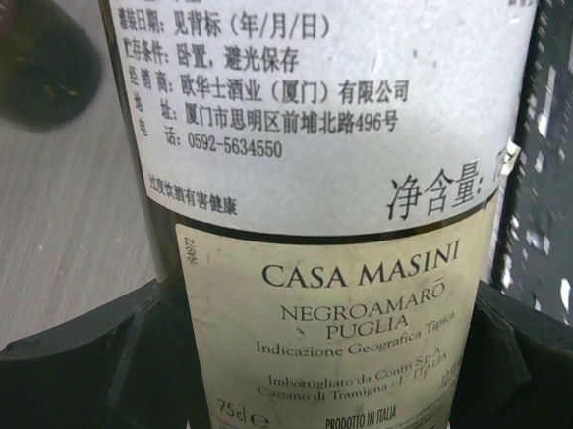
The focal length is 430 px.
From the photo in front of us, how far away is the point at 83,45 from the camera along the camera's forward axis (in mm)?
262

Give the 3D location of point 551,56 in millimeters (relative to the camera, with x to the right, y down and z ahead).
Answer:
(150, -90, 226)

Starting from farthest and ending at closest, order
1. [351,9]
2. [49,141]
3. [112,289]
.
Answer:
1. [49,141]
2. [112,289]
3. [351,9]

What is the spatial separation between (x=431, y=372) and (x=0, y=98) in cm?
25.4

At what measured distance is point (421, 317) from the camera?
2.76 inches

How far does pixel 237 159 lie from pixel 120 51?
0.97 inches

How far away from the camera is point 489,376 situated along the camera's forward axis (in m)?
0.085

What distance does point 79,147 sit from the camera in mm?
272

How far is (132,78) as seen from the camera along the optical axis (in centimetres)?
6.2

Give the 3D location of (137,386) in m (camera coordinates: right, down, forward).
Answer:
(-0.031, 0.036, 0.091)

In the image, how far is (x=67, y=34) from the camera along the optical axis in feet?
0.811

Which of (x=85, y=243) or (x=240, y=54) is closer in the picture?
(x=240, y=54)

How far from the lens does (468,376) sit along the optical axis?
0.322ft

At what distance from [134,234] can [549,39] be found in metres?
0.263

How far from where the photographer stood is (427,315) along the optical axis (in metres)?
0.071

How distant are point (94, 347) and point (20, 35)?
7.97 inches

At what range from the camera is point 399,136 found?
54 mm

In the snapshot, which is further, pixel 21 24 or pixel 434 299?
pixel 21 24

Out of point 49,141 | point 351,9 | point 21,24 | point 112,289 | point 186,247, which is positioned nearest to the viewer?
point 351,9

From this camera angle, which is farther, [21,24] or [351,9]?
[21,24]

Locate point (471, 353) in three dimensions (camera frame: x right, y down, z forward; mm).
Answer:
(44, 33, 96)

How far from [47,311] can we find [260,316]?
0.230 metres
